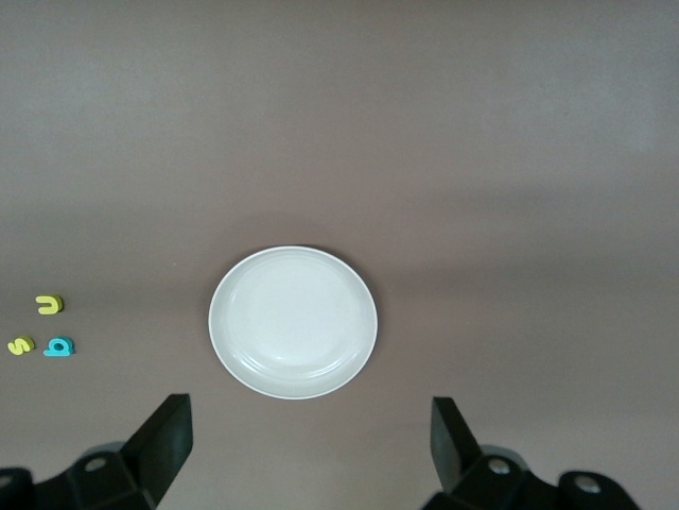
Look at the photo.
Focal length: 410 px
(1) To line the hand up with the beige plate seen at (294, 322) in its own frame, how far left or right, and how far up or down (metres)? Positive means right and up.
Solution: [-0.04, -0.06]
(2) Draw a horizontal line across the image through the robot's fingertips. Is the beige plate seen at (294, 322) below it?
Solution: no
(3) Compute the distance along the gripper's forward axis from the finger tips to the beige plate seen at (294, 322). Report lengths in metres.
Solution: 0.34
